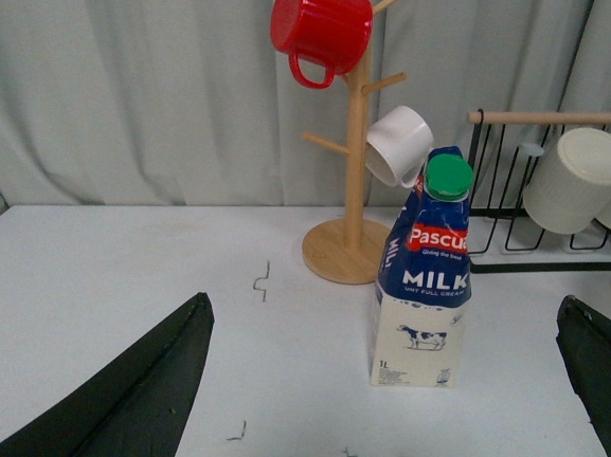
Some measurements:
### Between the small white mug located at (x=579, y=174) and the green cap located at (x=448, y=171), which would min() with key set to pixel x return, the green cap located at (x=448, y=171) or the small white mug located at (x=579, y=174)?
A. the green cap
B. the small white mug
A. the green cap

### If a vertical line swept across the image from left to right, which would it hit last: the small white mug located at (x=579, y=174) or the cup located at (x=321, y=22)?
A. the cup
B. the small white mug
B. the small white mug

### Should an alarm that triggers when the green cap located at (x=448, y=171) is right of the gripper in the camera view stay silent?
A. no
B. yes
A. no

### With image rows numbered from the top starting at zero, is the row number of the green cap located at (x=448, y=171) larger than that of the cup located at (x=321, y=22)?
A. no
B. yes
B. yes

